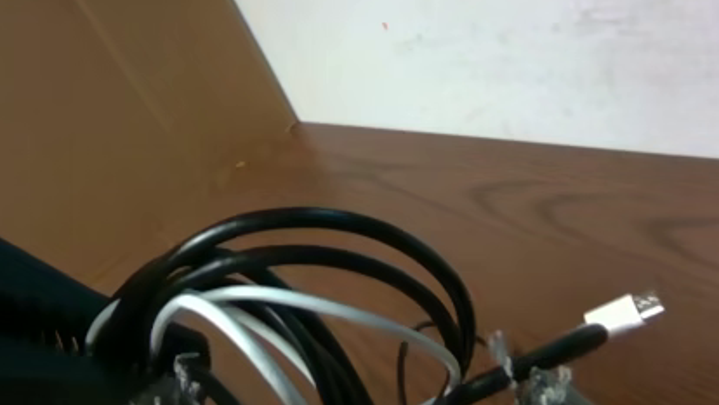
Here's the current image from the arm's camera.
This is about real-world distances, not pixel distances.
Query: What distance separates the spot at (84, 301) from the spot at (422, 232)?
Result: 0.502 meters.
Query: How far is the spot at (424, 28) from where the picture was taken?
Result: 0.693 meters.
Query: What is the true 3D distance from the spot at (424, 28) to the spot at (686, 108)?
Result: 0.307 meters.
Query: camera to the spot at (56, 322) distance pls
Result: 0.145 meters.
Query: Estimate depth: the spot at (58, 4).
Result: 0.806 meters.
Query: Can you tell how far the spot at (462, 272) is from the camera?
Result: 0.547 meters.
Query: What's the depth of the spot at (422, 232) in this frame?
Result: 0.629 meters.
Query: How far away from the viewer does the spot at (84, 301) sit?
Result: 0.148 meters.
